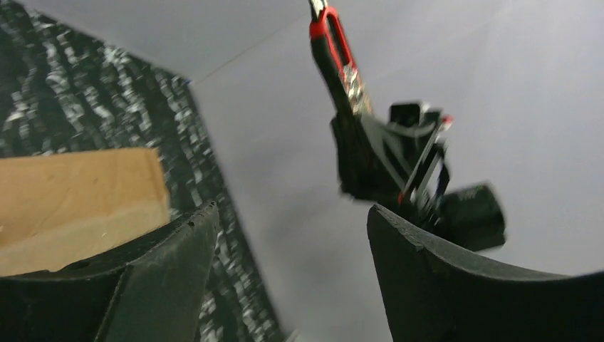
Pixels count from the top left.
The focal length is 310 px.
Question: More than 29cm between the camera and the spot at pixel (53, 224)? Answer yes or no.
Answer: no

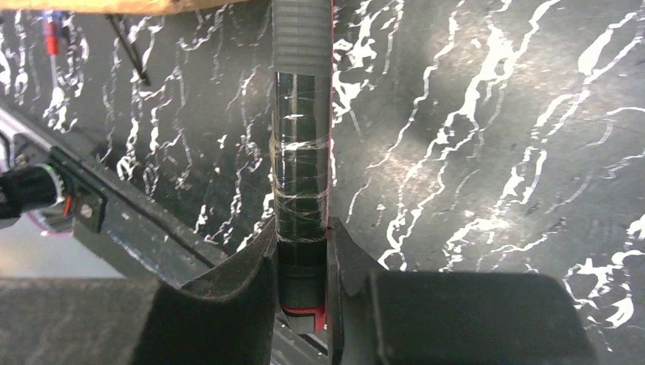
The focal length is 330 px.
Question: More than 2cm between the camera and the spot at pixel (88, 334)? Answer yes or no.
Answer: yes

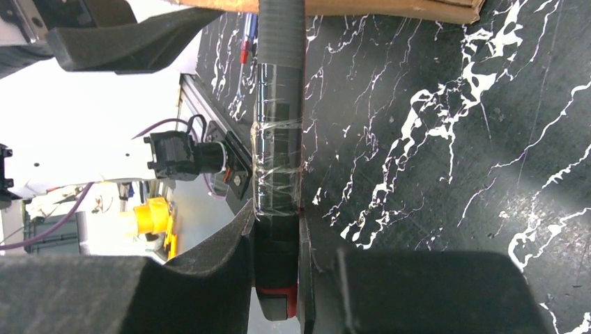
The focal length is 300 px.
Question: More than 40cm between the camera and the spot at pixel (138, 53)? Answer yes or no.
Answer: no

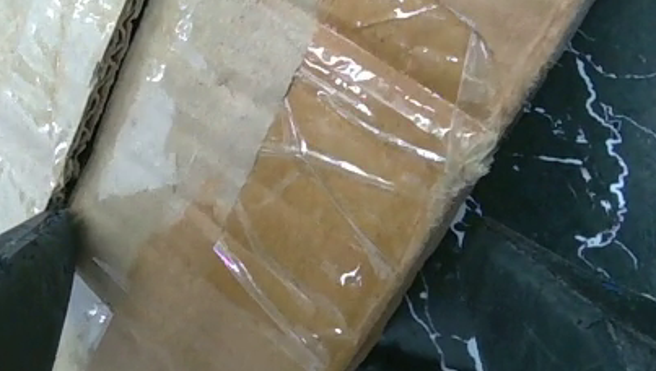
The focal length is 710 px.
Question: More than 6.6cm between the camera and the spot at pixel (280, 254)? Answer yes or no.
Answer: yes

